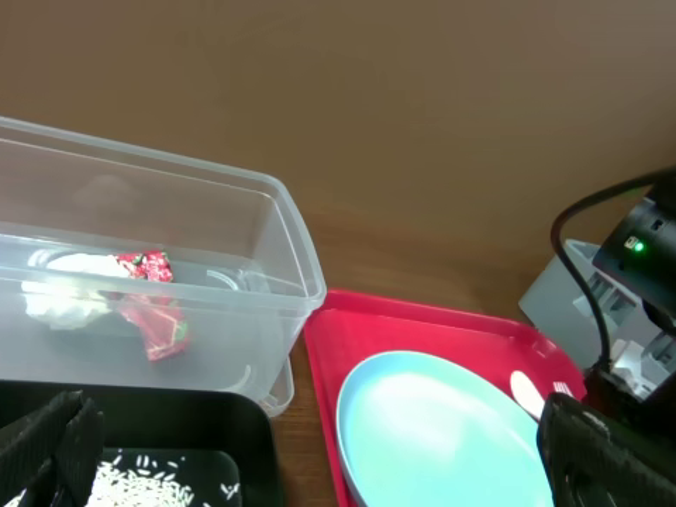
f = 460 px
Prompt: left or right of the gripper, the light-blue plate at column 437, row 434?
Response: That's right.

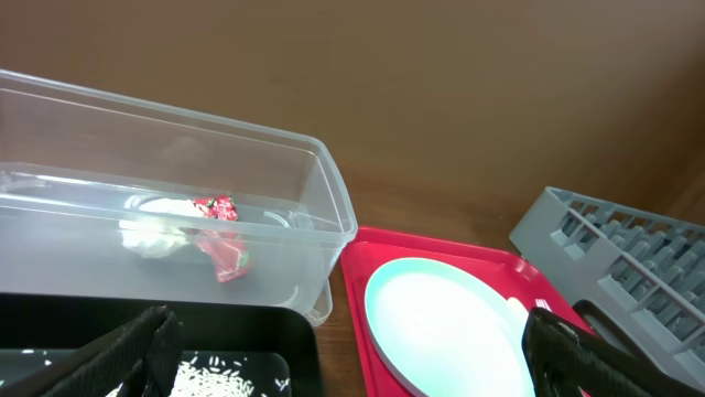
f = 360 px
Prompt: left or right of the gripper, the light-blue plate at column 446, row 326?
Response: That's right.

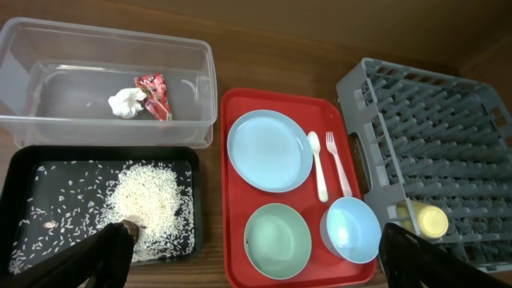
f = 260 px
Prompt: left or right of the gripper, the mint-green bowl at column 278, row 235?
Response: That's right.

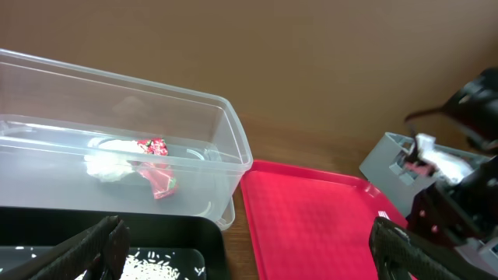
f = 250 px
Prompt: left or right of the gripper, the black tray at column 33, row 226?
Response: That's left.

